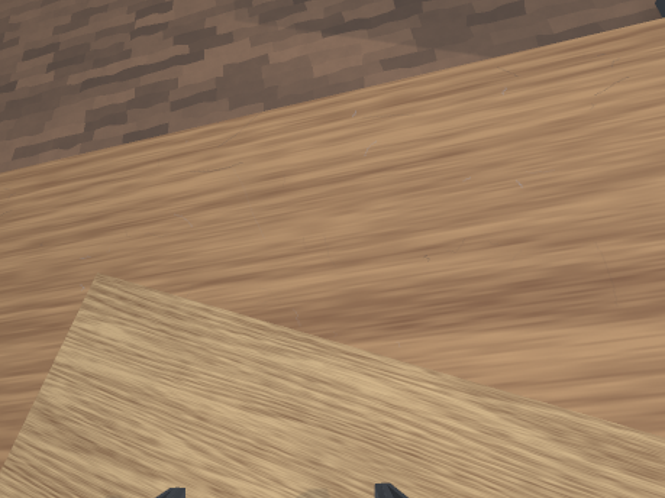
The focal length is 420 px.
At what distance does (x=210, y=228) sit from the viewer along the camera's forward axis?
21.6 centimetres

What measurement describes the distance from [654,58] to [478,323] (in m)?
0.15

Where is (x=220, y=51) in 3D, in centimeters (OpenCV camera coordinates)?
(-36.0, -63.0, 139.1)

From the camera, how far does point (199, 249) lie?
212 millimetres

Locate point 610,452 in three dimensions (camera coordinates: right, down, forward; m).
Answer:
(0.098, 0.072, 0.150)

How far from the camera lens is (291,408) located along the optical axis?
0.17 meters

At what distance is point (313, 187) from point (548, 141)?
0.362 ft

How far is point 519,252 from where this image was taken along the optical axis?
185 mm

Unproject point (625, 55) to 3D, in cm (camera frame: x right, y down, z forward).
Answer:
(13.8, -9.1, 21.5)

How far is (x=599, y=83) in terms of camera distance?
0.21 meters

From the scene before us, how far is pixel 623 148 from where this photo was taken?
19.6 cm

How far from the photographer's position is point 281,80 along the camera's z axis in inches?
51.00

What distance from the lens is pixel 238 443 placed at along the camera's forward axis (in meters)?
0.17

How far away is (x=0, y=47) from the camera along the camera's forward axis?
1.62 metres

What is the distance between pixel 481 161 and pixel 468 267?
53mm
